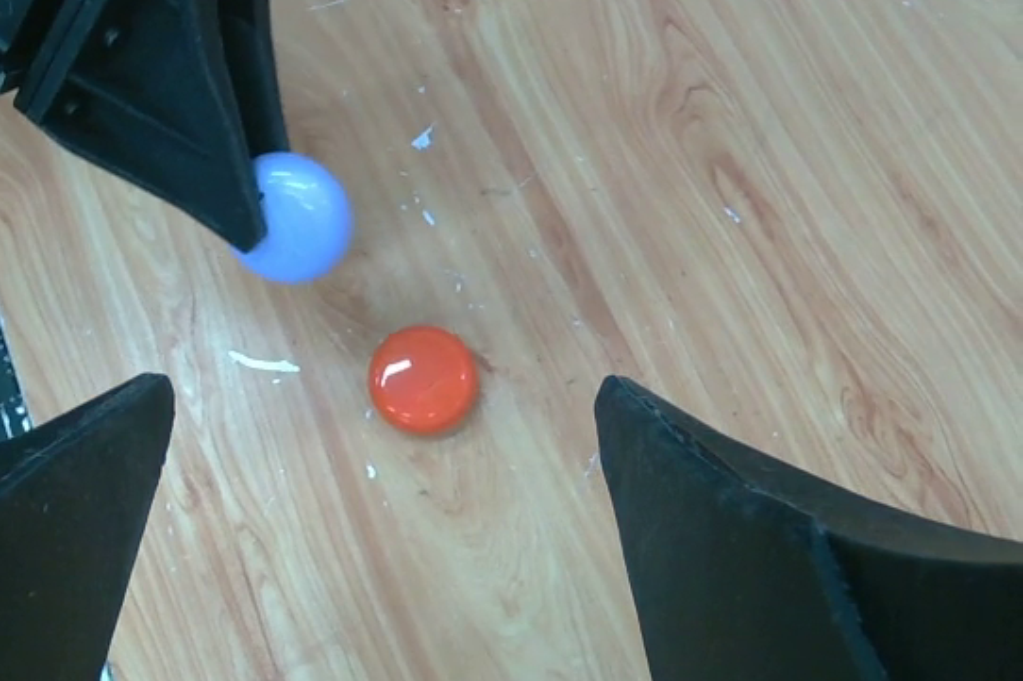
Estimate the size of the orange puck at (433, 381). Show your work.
True span ≈ 4.9 cm
Edges: (368, 381), (478, 381)
Apparent span = 478 - 368 = 110 px
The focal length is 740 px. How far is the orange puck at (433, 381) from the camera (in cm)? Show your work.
Distance = focal length × true span / apparent span = 740 × 4.9 / 110 = 33.0 cm
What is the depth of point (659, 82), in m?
0.383
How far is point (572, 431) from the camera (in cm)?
34.1
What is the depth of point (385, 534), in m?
0.330
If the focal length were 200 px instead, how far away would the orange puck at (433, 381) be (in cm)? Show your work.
Distance = focal length × true span / apparent span = 200 × 4.9 / 110 = 8.9 cm
